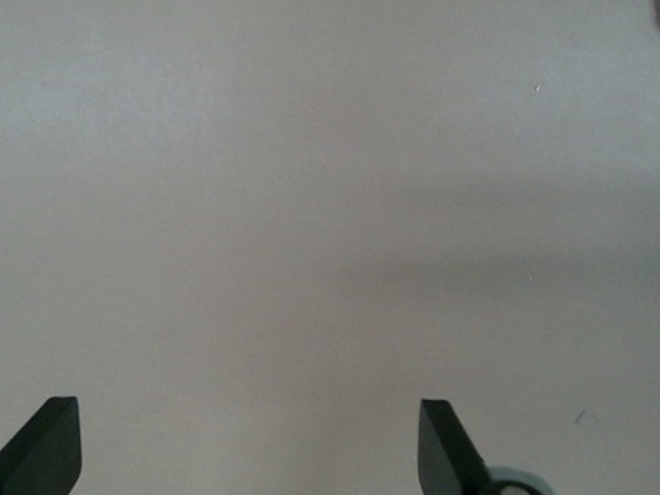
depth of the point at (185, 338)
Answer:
~643 mm
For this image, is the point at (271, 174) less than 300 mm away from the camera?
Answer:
nope
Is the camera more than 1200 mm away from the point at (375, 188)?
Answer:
nope
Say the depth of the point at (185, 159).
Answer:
~604 mm
